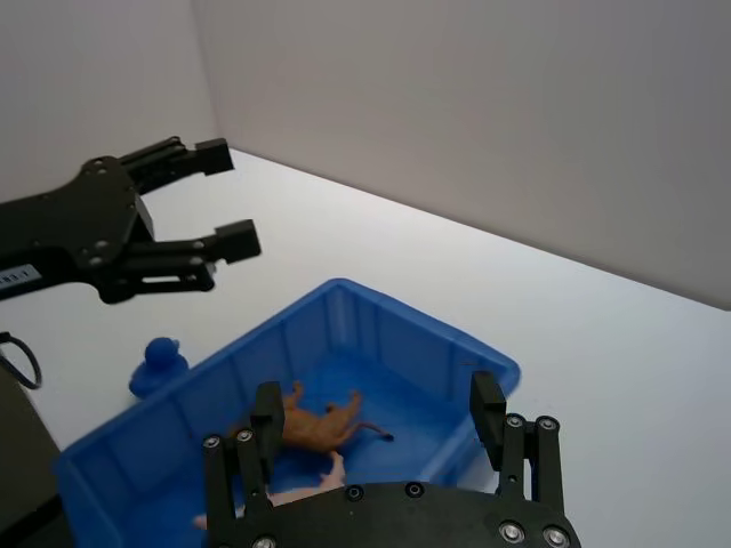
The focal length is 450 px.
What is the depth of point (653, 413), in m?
0.348
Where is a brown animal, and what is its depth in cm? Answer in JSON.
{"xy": [313, 433], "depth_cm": 31.8}
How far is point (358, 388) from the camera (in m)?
0.380
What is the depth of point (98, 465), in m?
0.273
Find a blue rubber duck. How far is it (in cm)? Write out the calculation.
Position in the image: (163, 364)
Edge pixels: (130, 380), (178, 350)
Size in pixels = √((178 − 130)² + (380 − 350)²) = 57 px
Real size ≈ 4.6 cm
Distance = focal length × real size / size in pixels = 450 × 4.6 / 57 = 36.3 cm
